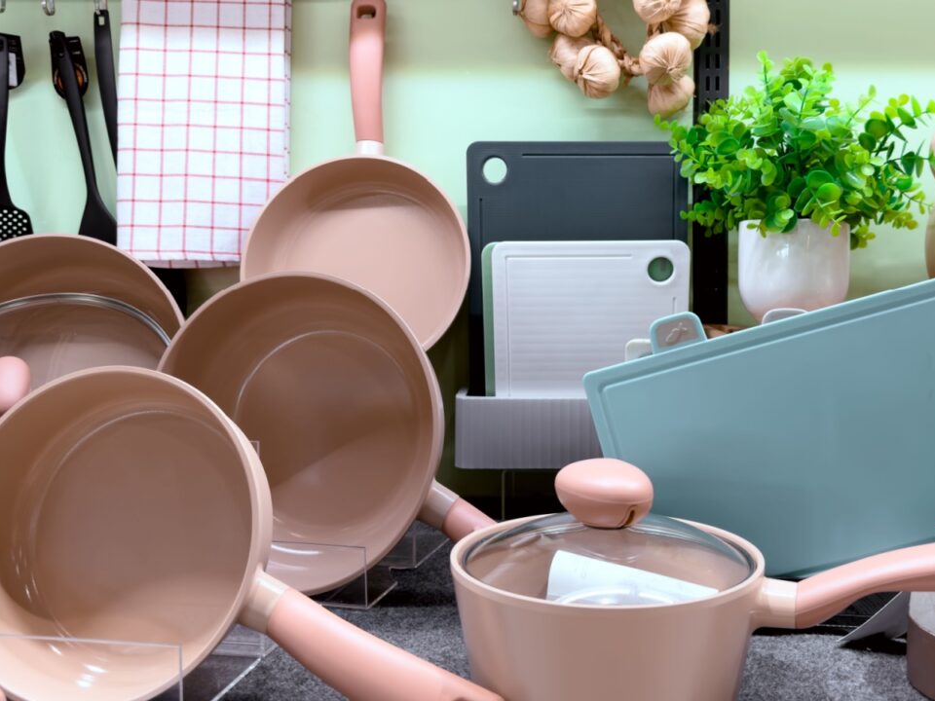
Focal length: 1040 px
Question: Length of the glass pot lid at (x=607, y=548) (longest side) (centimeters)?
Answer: Approximately 15.8 centimeters.

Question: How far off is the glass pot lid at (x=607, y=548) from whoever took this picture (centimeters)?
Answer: It's 59.6 centimeters away.

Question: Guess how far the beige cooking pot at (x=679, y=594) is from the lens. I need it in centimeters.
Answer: The camera is 56.1 centimeters from the beige cooking pot at (x=679, y=594).

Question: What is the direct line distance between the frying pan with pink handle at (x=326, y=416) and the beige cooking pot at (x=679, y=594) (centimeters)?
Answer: I get 40.6 centimeters.

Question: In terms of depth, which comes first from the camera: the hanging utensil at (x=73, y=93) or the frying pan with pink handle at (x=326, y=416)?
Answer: Going with the frying pan with pink handle.

